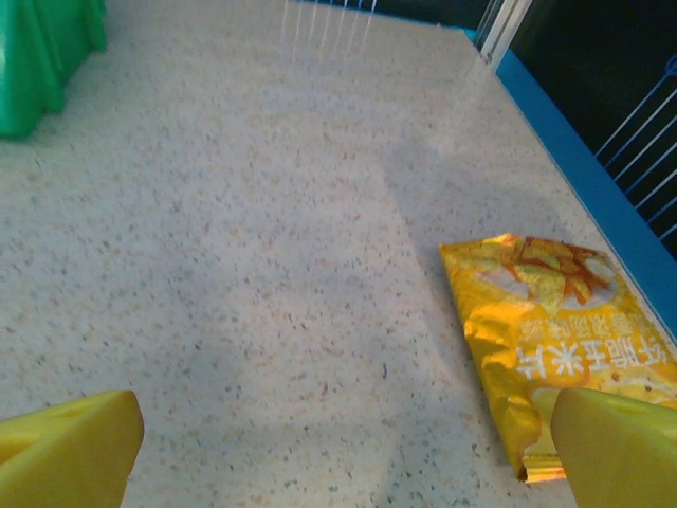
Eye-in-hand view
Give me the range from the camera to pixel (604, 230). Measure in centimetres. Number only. 35.1
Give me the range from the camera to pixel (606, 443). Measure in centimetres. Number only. 7.6
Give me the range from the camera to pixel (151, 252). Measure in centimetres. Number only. 22.3
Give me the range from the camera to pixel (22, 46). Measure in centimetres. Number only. 22.8
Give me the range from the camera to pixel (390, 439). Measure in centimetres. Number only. 18.9
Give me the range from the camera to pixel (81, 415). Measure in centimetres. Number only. 7.7
